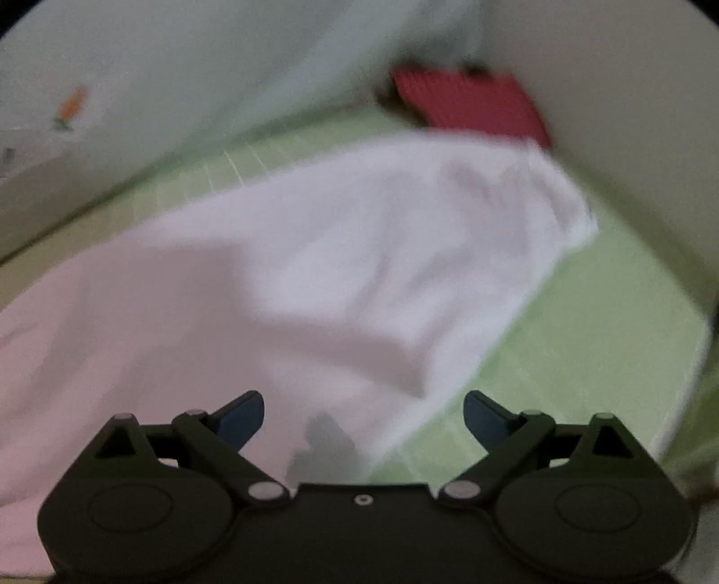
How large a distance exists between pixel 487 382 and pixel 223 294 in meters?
0.220

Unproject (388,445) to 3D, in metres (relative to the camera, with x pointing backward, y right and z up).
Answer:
(-0.199, 0.013, -0.084)

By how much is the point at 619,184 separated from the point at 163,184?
2.510 feet

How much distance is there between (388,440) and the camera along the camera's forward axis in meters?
0.201

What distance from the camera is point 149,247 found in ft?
0.968

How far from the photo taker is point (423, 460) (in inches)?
7.71

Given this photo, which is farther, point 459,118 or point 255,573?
point 459,118

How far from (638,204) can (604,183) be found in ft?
0.258

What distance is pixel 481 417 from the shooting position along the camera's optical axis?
110 mm

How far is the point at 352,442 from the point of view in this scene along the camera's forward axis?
19.8 centimetres

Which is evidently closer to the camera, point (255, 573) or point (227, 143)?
point (255, 573)

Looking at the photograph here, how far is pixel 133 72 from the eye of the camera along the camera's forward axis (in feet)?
0.818

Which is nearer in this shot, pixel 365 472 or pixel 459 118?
pixel 365 472

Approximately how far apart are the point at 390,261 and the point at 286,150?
0.973 ft

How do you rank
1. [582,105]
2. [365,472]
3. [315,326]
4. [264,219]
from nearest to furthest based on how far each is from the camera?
[365,472]
[315,326]
[264,219]
[582,105]

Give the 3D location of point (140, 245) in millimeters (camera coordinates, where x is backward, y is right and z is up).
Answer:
(-300, -247, 73)

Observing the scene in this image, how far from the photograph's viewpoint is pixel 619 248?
355 mm

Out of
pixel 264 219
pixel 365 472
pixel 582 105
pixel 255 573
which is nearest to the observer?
pixel 255 573

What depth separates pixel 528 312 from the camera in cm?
27.7

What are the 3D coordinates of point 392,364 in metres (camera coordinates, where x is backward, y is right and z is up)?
(-0.231, 0.018, -0.036)

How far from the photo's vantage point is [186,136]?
379mm

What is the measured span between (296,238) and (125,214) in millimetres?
284

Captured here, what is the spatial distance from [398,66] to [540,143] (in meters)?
0.312
